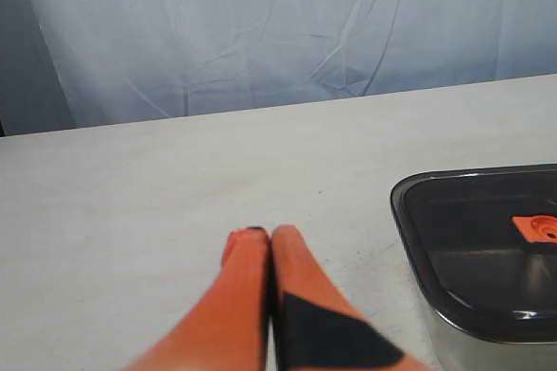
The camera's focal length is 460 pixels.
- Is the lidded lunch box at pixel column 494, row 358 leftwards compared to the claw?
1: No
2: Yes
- 1: No
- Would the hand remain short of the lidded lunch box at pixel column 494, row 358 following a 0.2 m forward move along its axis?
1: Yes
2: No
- 2: No
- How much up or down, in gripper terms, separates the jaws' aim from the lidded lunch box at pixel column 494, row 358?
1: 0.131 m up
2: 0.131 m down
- 2: 0.131 m down
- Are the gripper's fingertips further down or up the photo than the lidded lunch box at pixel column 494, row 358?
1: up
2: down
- 1: up
